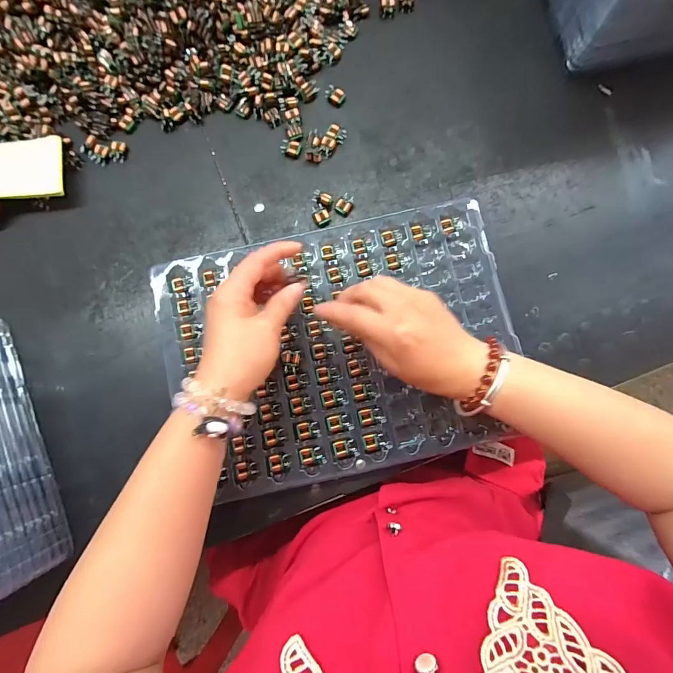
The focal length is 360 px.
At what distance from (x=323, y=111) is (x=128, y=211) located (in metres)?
0.24

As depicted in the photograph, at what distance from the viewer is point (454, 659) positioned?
0.18m

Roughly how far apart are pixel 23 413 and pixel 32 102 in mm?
322

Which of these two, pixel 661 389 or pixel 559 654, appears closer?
pixel 559 654

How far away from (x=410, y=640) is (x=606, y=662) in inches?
3.37

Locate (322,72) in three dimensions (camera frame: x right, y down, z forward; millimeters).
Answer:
(-15, -291, 396)

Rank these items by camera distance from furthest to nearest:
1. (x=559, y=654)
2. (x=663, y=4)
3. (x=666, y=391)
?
(x=666, y=391) → (x=663, y=4) → (x=559, y=654)

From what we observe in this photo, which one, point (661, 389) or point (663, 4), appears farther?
point (661, 389)

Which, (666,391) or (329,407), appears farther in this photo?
(666,391)

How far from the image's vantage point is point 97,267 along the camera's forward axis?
37.7 centimetres

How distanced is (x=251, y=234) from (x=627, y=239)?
15.27 inches

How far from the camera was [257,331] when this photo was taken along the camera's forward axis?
25.9 cm

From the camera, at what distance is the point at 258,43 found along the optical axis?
370 mm

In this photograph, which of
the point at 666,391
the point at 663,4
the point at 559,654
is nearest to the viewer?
the point at 559,654

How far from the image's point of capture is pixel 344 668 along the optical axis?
174 millimetres

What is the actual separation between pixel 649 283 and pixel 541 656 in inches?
13.88

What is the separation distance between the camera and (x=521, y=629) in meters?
0.18

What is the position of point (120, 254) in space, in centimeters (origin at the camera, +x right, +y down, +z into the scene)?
(-22.7, -8.6, 37.7)

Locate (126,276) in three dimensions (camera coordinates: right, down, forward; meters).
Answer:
(-0.220, -0.063, 0.377)

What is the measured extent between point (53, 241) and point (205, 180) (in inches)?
6.94

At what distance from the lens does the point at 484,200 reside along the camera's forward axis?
380 mm

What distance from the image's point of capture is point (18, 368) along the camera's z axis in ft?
1.19

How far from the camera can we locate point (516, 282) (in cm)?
36.5
